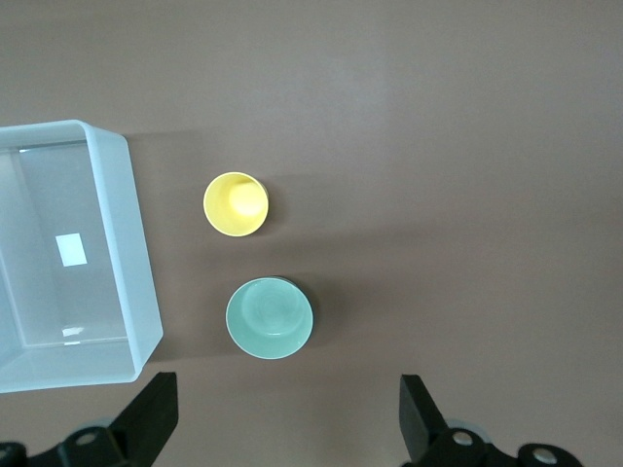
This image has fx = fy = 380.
Prompt: Work out how far the bowl located at (270, 319) is from the camera's viewpoint. Report lengths in mm. Number only.
Response: 565

Prompt: Please estimate how far the cup located at (234, 204) lies from the surface at (480, 41). Report lengths in mm. Number only.
Response: 389

Prompt: Taking depth into account, what's the distance between the surface at (458, 302) and the bowl located at (270, 319) (mm)? Number only.
Response: 281

Prompt: How far off is the surface at (451, 91) from whoever took this picture (mm)? Number only.
Response: 496

Prompt: What distance separates the cup located at (234, 204) from the camera (mm)? Number only.
Response: 527

Prompt: The surface at (480, 41) is less than 300 mm from camera, true?
Response: No.

Prompt: How far is the surface at (299, 415) from where the picture was taken (mm)? Number only.
Response: 599

Prompt: Please tell me the depth of the surface at (65, 408) as seen from the camera. Report lengths in mm. Number only.
Response: 600

